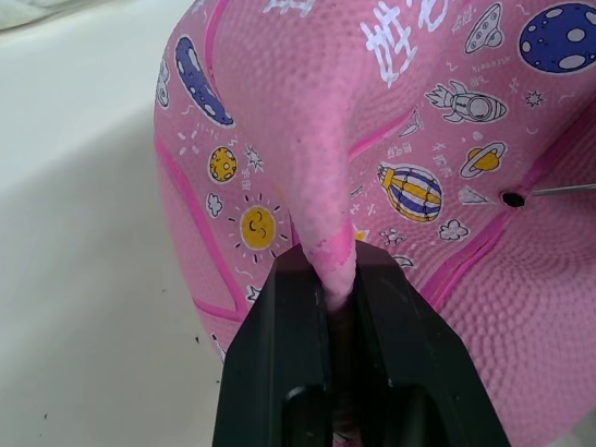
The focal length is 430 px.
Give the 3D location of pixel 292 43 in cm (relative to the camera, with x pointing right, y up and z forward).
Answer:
(-0.1, 3.3, 7.7)

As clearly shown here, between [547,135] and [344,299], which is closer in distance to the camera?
[344,299]

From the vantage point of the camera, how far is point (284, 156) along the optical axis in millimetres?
72

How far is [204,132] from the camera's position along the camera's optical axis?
124mm

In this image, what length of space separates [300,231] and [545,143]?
12.5 centimetres

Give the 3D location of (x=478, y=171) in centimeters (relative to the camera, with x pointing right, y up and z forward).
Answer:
(6.5, 1.9, 15.4)

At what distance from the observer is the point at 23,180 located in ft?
0.845

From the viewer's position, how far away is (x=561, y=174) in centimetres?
14.8

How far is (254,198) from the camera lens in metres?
0.120

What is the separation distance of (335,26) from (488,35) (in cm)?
10.9

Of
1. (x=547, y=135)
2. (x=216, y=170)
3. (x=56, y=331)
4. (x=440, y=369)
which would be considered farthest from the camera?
(x=56, y=331)

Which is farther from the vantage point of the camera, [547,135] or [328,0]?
[547,135]

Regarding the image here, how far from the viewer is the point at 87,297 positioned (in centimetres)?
21.9

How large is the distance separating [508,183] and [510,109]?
1.21 inches

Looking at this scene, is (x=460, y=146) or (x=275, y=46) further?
(x=460, y=146)

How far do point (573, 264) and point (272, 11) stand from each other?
0.106m

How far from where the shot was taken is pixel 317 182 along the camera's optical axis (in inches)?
2.73

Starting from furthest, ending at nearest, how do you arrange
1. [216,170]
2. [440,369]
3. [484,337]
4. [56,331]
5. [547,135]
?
[56,331], [547,135], [216,170], [484,337], [440,369]

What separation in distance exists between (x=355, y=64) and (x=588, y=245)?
99 mm

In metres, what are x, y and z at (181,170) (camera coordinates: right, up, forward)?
(-0.037, 0.017, 0.133)

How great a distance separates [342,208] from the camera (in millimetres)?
71

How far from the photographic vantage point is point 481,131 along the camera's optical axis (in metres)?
0.159

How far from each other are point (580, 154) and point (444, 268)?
0.076m
